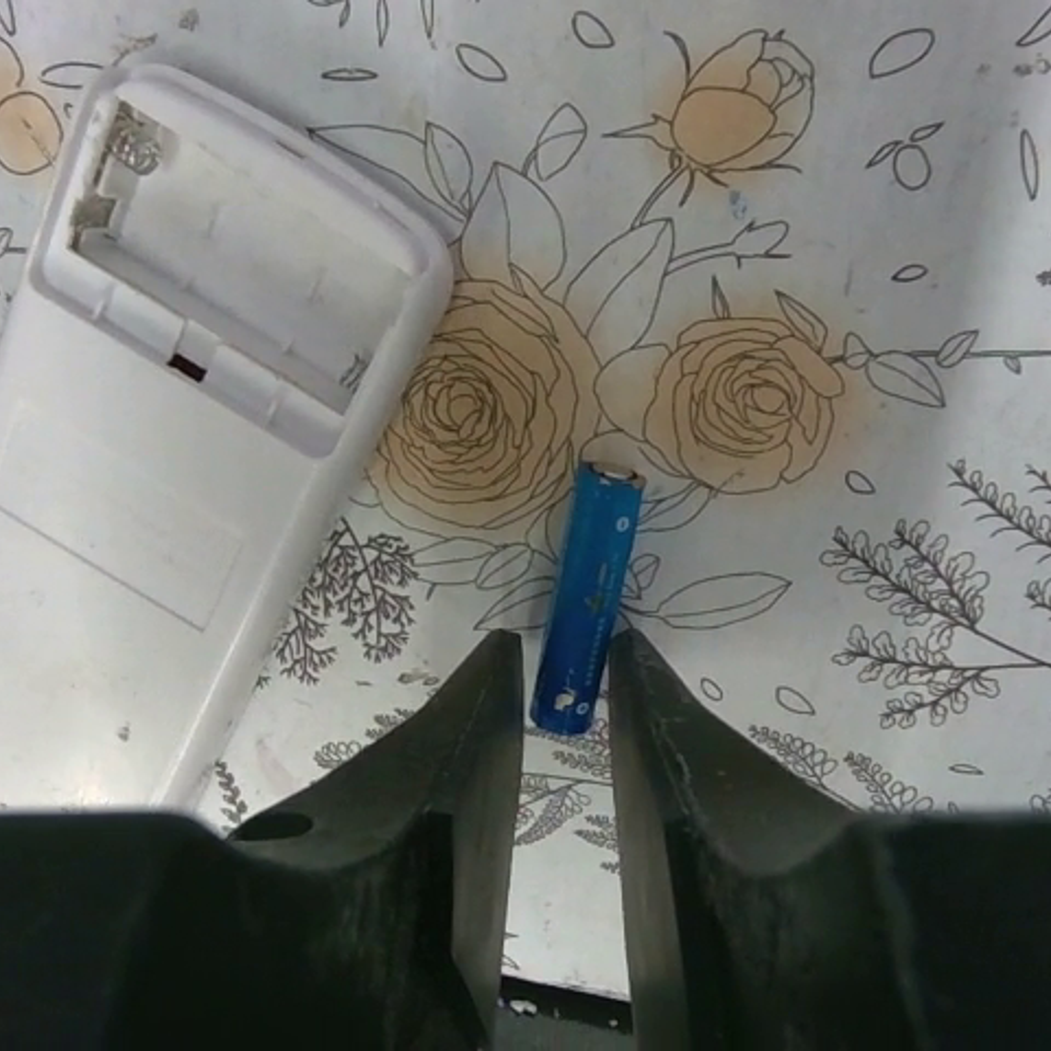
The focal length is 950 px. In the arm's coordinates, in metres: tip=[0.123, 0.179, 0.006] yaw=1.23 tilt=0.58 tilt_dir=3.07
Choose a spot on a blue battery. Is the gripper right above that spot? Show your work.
Blue battery: pixel (609, 487)
Going straight down, the gripper lands at: (564, 652)
Offset right in the image: about 0.007 m
Offset up in the image: about 0.028 m
Image right, in the arm's axes = (cos(yaw), sin(yaw)) = (cos(1.23), sin(1.23)) = (0.334, 0.942)
Image up, in the arm's axes = (-sin(yaw), cos(yaw)) = (-0.942, 0.334)
Move = offset right * image right + offset up * image up = 0.007 * (0.334, 0.942) + 0.028 * (-0.942, 0.334) = (-0.024, 0.016) m
Goal = tip + move = (0.123, 0.179) + (-0.024, 0.016) = (0.099, 0.195) m
Length of the move = sqrt((-0.024)^2 + 0.016^2) = 0.029 m
Lined up (within 0.02 m)? 0.029 >= 0.02, so no
